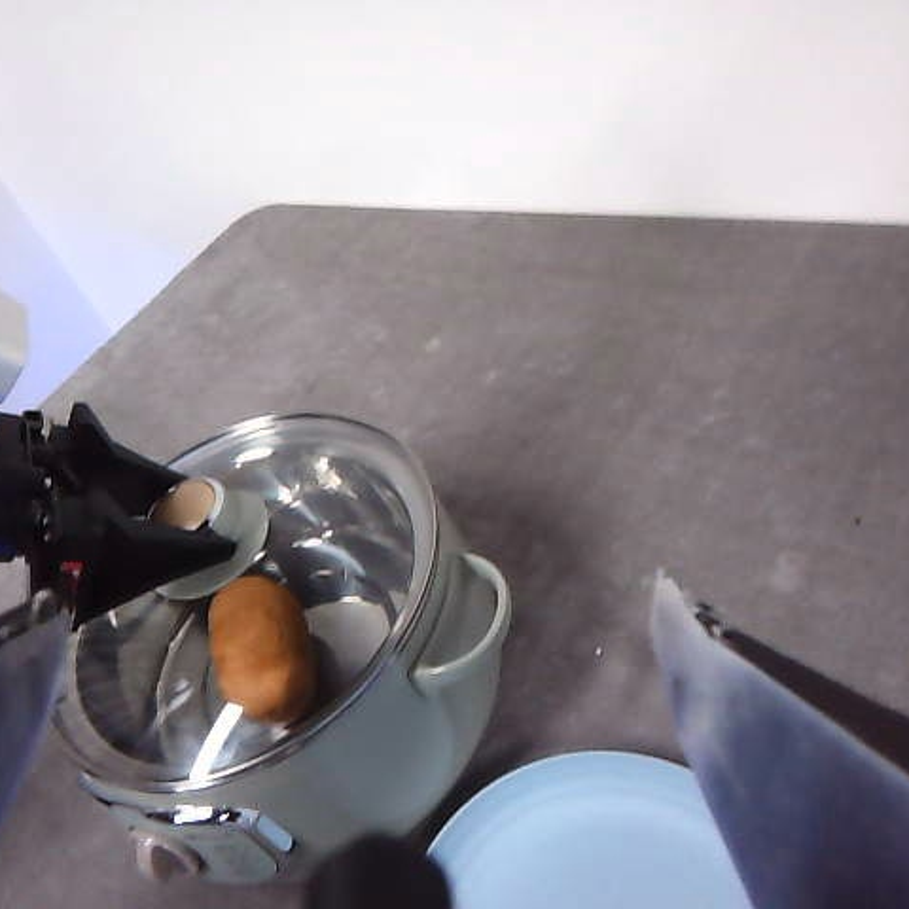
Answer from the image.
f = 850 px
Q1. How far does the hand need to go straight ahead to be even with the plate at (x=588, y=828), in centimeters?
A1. Close to 22.2 cm.

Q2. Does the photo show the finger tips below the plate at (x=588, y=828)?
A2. No.

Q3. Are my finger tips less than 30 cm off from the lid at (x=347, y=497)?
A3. No.

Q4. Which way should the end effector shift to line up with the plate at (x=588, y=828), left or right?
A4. Right, no doubt.

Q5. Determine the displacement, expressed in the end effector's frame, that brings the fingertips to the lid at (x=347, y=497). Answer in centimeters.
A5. It's 1.0 cm to the left, 14.3 cm down and 36.3 cm forward in the gripper's frame.

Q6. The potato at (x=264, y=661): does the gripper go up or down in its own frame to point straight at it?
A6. It's down in the gripper's frame.

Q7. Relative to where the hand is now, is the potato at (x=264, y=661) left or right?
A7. Should be left.

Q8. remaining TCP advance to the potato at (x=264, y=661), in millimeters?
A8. 275 mm or so.

